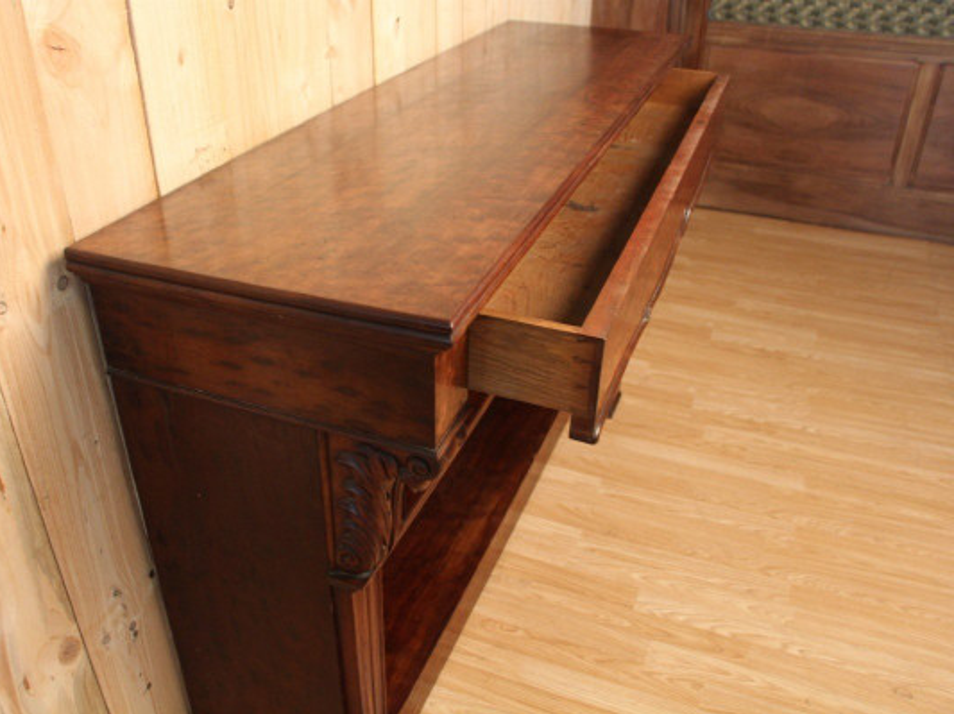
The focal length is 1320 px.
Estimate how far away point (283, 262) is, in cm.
173.6
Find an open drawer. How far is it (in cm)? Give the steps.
Pixel: (598, 263)
Edges: (519, 399), (709, 74)
Size in pixels = √((709 − 519)² + (399 − 74)²) = 376 px
True size ≈ 62.0 cm
Distance = focal length × true size / size in pixels = 1320 × 62.0 / 376 = 217.7 cm
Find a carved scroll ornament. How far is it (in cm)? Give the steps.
Pixel: (371, 505)
Edges: (346, 580), (387, 451)
Size in pixels = √((387 − 346)² + (580 − 451)²) = 135 px
True size ≈ 18.6 cm
Distance = focal length × true size / size in pixels = 1320 × 18.6 / 135 = 181.9 cm
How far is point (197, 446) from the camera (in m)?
1.895
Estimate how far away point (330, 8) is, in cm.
227.8
